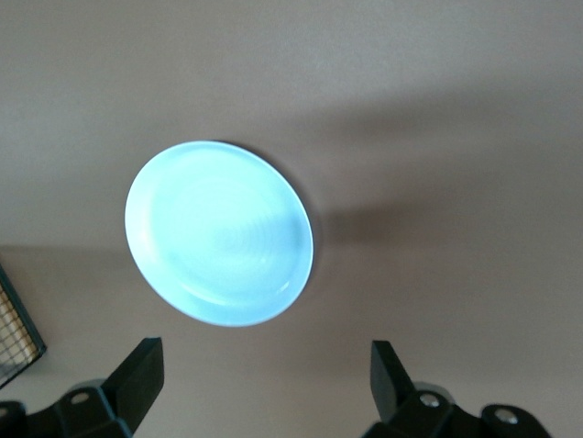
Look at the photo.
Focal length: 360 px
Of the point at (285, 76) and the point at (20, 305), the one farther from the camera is the point at (20, 305).
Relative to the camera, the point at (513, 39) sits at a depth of 243 mm.
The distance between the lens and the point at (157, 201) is 345 mm.
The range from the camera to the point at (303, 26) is 269 mm.
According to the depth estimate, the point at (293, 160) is 308 mm from the camera.
